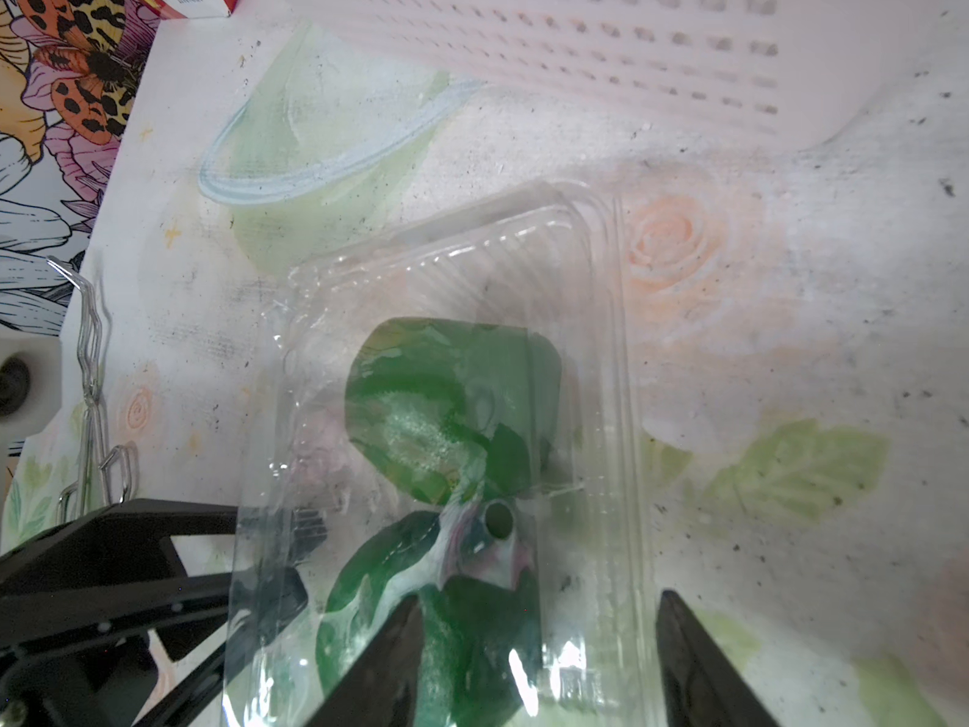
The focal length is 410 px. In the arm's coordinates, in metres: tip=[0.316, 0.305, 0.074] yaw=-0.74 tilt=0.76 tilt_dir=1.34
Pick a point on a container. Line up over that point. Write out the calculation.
Container: pixel (443, 456)
Spot straight below the gripper: (613, 553)
Error right in the image ≈ -0.041 m
Error up in the image ≈ 0.033 m
Image right, in the arm's axes = (cos(yaw), sin(yaw)) = (cos(-0.74), sin(-0.74)) = (0.738, -0.674)
Image up, in the arm's axes = (-sin(yaw), cos(yaw)) = (0.674, 0.738)
Move = error right × image right + error up × image up = -0.041 × (0.738, -0.674) + 0.033 × (0.674, 0.738) = (-0.008, 0.052) m
New position = tip + move = (0.316, 0.305) + (-0.008, 0.052) = (0.308, 0.357) m
Length of the move = √((-0.008)² + 0.052²) = 0.053 m
Lined up before the move (within 0.02 m)? 0.053 ≥ 0.02, so no
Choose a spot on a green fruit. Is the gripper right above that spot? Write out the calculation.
Green fruit: pixel (451, 392)
Spot straight below the gripper: (613, 553)
Error right in the image ≈ -0.040 m
Error up in the image ≈ 0.053 m
Image right, in the arm's axes = (cos(yaw), sin(yaw)) = (cos(-0.74), sin(-0.74)) = (0.738, -0.674)
Image up, in the arm's axes = (-sin(yaw), cos(yaw)) = (0.674, 0.738)
Move = error right × image right + error up × image up = -0.040 × (0.738, -0.674) + 0.053 × (0.674, 0.738) = (0.006, 0.066) m
New position = tip + move = (0.316, 0.305) + (0.006, 0.066) = (0.322, 0.371) m
Length of the move = √(0.006² + 0.066²) = 0.066 m
Lined up (within 0.02 m)? 0.066 ≥ 0.02, so no
